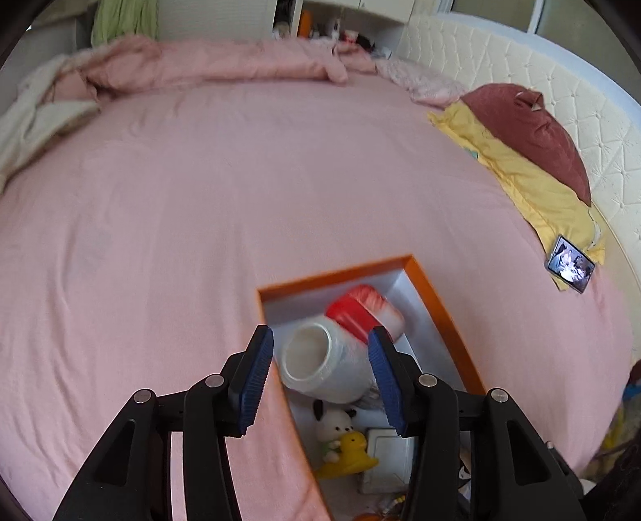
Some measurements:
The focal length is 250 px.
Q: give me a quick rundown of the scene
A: A wide view over a bed with a pink sheet and a white quilted headboard, with two black gripper arms with blue tips in the foreground. Between the arms is an orange-rimmed box holding a white container, a red-and-white item and small toys. Yellow and dark red pillows and a phone with a lit screen lie on the right, and bedding is bunched up at the back.
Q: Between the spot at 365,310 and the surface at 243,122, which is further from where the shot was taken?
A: the surface at 243,122
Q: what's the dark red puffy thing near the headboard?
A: A pillow or cushion
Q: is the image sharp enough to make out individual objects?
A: Yes, mostly sharp
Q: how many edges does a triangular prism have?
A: 9
